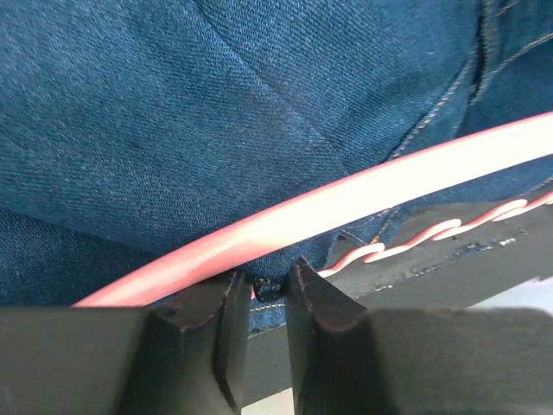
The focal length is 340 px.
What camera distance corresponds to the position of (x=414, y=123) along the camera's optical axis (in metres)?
0.137

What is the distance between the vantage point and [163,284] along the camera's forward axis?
9.5 cm

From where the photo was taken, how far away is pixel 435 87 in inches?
5.29

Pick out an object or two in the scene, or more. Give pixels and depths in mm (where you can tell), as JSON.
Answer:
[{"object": "dark blue denim skirt", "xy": [216, 104], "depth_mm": 98}, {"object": "pink hanger", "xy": [346, 199]}]

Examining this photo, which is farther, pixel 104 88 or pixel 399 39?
pixel 399 39

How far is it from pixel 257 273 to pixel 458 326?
8.4 cm

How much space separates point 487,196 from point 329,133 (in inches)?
5.32

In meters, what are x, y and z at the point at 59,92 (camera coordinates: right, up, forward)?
(-0.055, 0.030, 0.087)

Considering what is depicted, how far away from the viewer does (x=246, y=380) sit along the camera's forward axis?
8.36 inches

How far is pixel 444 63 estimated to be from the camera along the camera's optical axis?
0.133 m

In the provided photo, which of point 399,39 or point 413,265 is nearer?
point 399,39

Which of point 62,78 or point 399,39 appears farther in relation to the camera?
point 399,39

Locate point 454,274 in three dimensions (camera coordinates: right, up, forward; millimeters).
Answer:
(143, -49, 260)

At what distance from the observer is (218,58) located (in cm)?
9.1

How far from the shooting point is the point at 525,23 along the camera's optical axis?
16.9 cm

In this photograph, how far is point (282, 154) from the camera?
11.2 centimetres

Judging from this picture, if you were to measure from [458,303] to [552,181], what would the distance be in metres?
0.121

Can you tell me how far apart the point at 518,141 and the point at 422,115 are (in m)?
0.054
